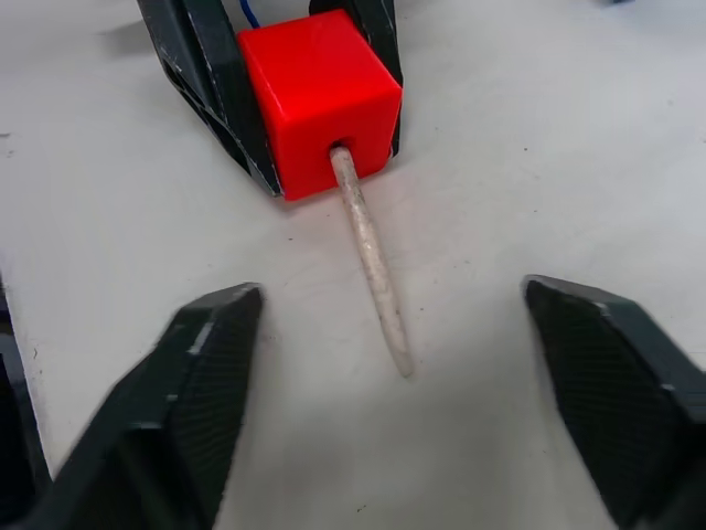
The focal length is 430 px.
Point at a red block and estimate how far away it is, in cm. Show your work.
Pixel: (324, 88)
Edges: (264, 117), (393, 78)
Apparent span = sqrt((393 - 264)^2 + (117 - 78)^2) = 135 px
Real span ≈ 3.0 cm
Distance from the camera = focal length * real span / apparent span = 430 * 3.0 / 135 = 9.6 cm
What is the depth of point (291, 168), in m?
0.101
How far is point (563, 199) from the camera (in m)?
0.121
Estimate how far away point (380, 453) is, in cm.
9.1
